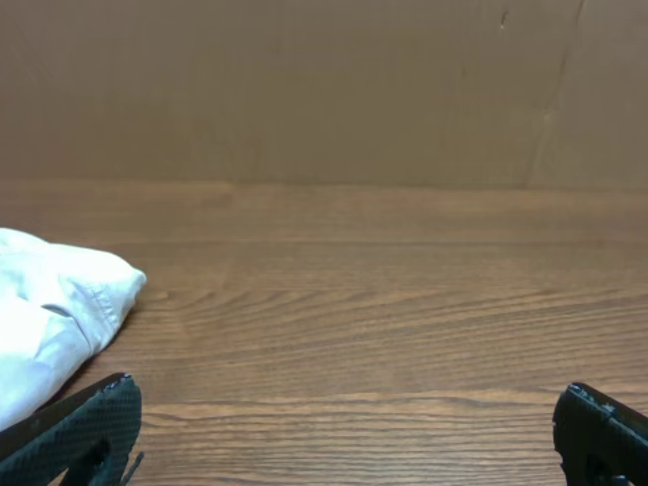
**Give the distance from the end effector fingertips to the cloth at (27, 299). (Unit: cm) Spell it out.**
twenty-seven centimetres

